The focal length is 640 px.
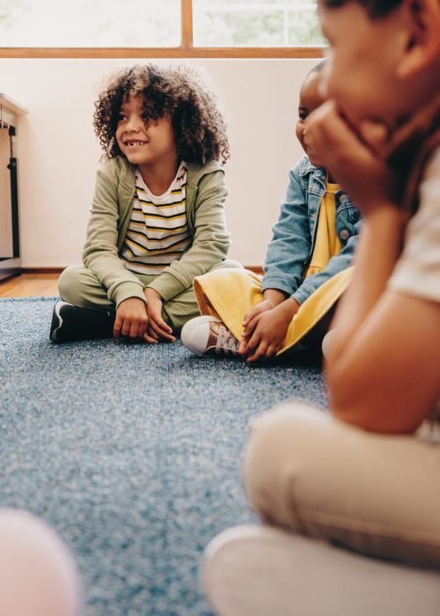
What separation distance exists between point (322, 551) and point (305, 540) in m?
0.01

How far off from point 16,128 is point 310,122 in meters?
2.25

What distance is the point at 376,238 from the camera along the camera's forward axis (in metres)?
0.40

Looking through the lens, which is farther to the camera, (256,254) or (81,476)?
(256,254)

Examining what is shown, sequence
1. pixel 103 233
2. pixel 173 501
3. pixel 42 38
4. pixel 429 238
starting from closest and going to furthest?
pixel 429 238 → pixel 173 501 → pixel 103 233 → pixel 42 38

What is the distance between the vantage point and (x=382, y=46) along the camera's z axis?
36cm

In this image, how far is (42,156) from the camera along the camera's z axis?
8.11 ft

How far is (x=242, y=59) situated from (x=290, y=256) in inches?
60.1

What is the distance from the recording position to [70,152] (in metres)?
2.48

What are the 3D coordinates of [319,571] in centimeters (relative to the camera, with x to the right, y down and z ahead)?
(6, 16, 38)

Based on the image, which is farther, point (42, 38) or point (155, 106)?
point (42, 38)

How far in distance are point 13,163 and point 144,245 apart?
1.22 meters

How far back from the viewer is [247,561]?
389 mm

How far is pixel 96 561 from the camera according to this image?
47cm

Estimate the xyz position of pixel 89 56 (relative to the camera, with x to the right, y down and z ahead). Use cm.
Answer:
(-50, -95, 243)

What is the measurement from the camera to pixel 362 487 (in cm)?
37

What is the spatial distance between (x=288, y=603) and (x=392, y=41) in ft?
1.09

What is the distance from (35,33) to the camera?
96.8 inches

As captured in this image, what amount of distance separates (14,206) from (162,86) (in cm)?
121

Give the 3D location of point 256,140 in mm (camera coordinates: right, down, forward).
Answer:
(144, -659, 2510)

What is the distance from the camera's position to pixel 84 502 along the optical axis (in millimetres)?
562

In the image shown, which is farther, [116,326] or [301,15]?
[301,15]

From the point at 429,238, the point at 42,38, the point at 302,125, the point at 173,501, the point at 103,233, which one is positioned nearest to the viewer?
the point at 429,238
